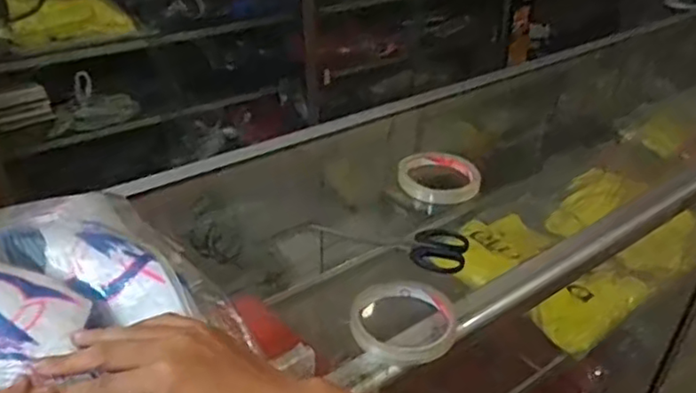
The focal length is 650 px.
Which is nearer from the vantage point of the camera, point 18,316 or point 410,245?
point 18,316

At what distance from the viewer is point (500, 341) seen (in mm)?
989

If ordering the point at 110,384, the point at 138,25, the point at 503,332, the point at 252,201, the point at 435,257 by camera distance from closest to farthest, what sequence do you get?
the point at 110,384, the point at 435,257, the point at 503,332, the point at 138,25, the point at 252,201

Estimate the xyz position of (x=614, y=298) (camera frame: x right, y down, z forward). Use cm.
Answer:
(37.0, 14.1, 86.9)

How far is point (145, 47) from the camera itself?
1902 mm

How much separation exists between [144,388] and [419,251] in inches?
12.20

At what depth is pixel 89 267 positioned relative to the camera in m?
0.48

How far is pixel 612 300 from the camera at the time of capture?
0.86 m

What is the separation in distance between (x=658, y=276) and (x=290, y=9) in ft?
4.94

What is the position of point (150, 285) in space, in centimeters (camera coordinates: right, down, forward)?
(-13.6, 6.2, 45.3)

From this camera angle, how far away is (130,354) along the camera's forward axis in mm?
386

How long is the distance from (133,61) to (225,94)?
34.7cm

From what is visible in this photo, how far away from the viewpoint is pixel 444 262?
0.61 metres

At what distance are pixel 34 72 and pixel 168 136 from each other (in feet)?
1.53

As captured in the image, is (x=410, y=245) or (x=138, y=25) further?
(x=138, y=25)

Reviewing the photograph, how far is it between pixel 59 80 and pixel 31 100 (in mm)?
88

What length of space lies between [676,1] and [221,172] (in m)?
1.92

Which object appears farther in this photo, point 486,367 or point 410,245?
point 486,367

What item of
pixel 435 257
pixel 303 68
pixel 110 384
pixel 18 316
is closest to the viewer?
pixel 110 384

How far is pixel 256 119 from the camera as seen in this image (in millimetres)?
2257

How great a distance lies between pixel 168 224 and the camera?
2.51 meters

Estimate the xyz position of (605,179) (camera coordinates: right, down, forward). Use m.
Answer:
(0.417, -0.028, 1.027)

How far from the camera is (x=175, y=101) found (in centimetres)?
202.9
